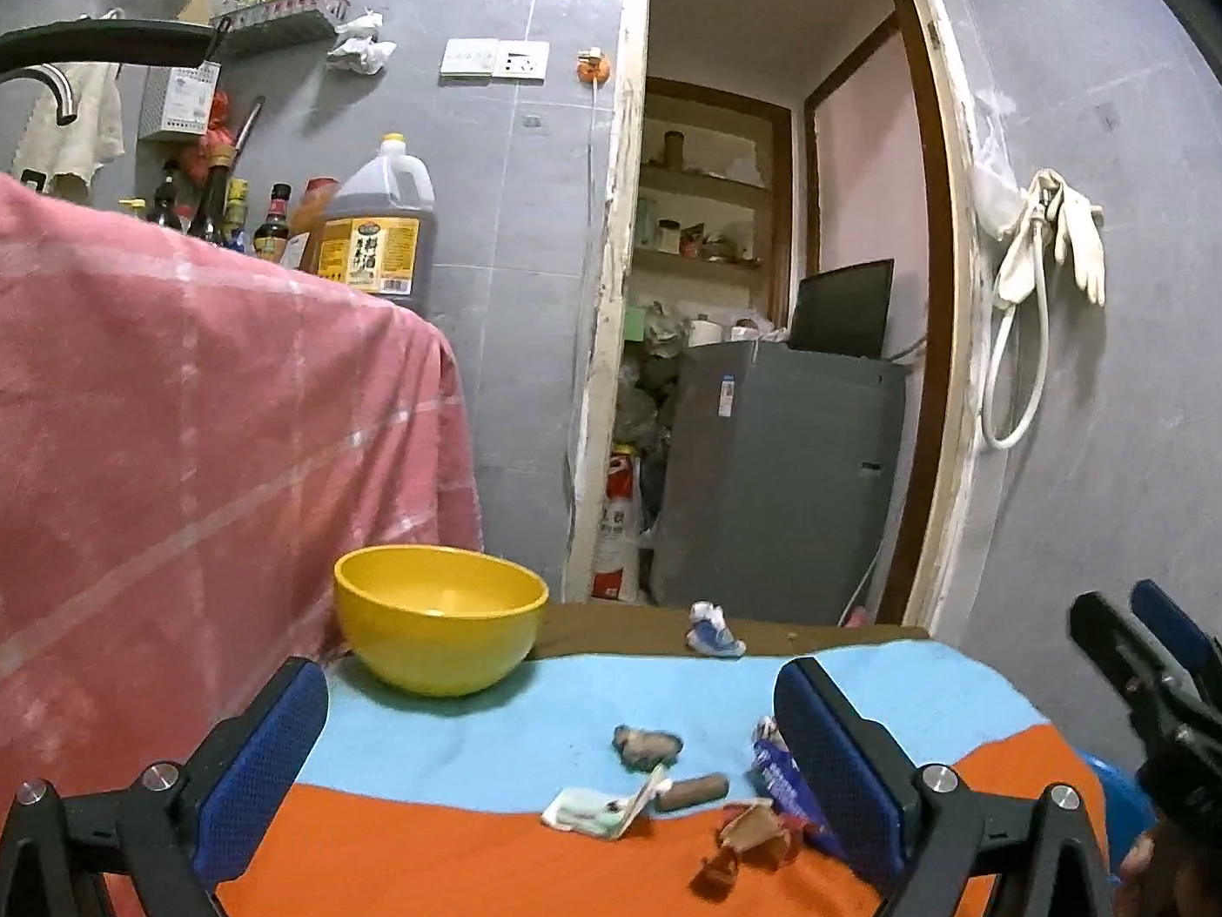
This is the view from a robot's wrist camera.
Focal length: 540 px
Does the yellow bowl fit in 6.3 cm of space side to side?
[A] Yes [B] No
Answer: [B] No
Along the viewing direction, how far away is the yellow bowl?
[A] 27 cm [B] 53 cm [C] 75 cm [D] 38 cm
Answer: [A] 27 cm
